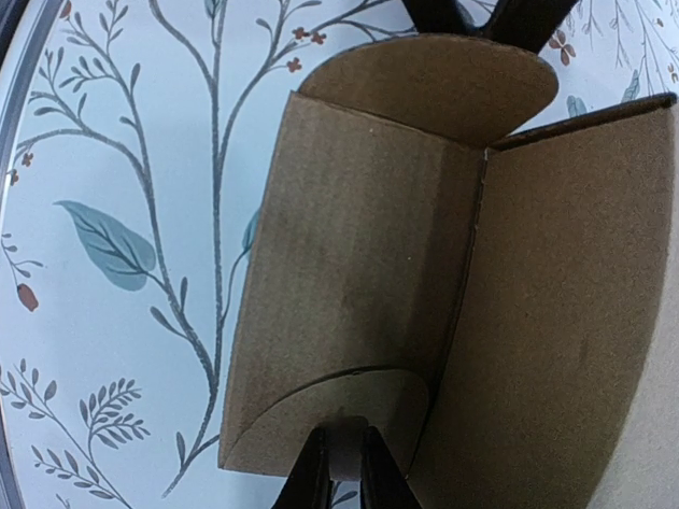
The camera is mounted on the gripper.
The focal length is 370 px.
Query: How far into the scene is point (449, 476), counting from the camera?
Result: about 8.0 cm
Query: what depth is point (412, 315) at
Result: about 9.6 cm
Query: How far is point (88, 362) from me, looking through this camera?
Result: about 8.2 cm
